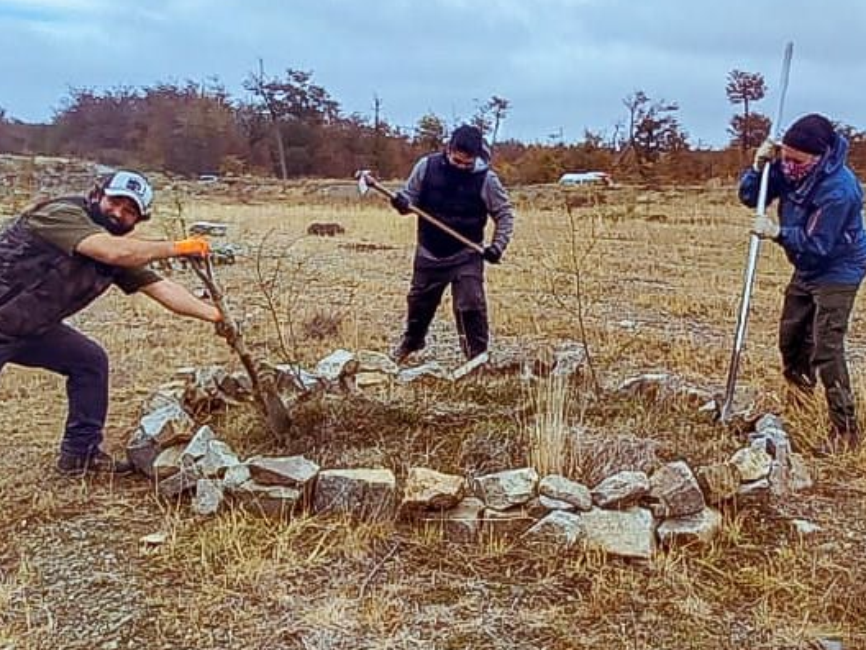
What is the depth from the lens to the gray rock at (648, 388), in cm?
541.6
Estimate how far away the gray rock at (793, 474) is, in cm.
442.2
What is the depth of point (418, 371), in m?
5.754
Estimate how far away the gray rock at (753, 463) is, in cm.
417.2
